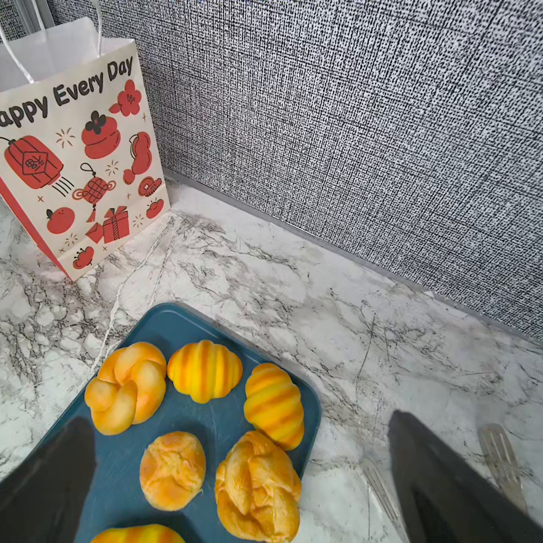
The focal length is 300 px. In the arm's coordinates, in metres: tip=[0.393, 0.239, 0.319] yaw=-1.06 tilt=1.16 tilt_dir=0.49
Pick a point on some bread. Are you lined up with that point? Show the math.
Bread: pixel (256, 476)
Going straight down, the gripper lands at: (229, 504)
Gap right in the image: about 0.025 m
Gap up in the image: about 0.020 m
Image right, in the arm's axes = (cos(yaw), sin(yaw)) = (cos(-1.06), sin(-1.06)) = (0.489, -0.872)
Image up, in the arm's axes = (-sin(yaw), cos(yaw)) = (0.872, 0.489)
Move = gap right * image right + gap up * image up = 0.025 * (0.489, -0.872) + 0.020 * (0.872, 0.489) = (0.030, -0.012) m
Target = tip + move = (0.393, 0.239) + (0.030, -0.012) = (0.423, 0.227) m
Distance to move = sqrt(0.030^2 + (-0.012)^2) = 0.032 m
Lined up (within 0.02 m)? 0.032 >= 0.02, so no
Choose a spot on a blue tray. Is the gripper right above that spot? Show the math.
Blue tray: pixel (172, 326)
Going straight down, the gripper lands at: (229, 504)
Gap right in the image: about -0.090 m
Gap up in the image: about 0.194 m
Image right, in the arm's axes = (cos(yaw), sin(yaw)) = (cos(-1.06), sin(-1.06)) = (0.489, -0.872)
Image up, in the arm's axes = (-sin(yaw), cos(yaw)) = (0.872, 0.489)
Move = gap right * image right + gap up * image up = -0.090 * (0.489, -0.872) + 0.194 * (0.872, 0.489) = (0.125, 0.173) m
Target = tip + move = (0.393, 0.239) + (0.125, 0.173) = (0.518, 0.412) m
Distance to move = sqrt(0.125^2 + 0.173^2) = 0.213 m
Lined up (within 0.02 m)? 0.213 >= 0.02, so no
